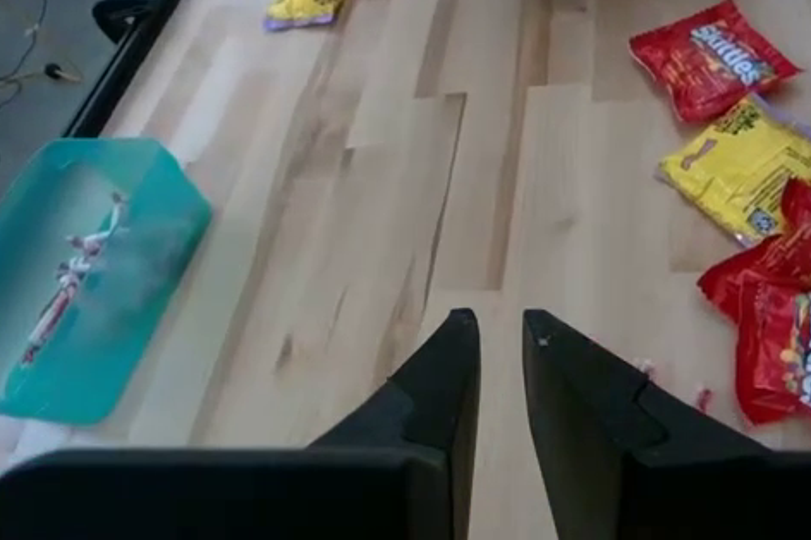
Input: With a dark bar growing down from the image's top, would the yellow candy packet at pixel (756, 150) stay uncovered longer than the red packet at pixel (707, 55)?
Output: Yes
Input: Reading the image from its top edge downward, does the yellow candy packet at pixel (756, 150) come after the red packet at pixel (707, 55)?
Output: Yes
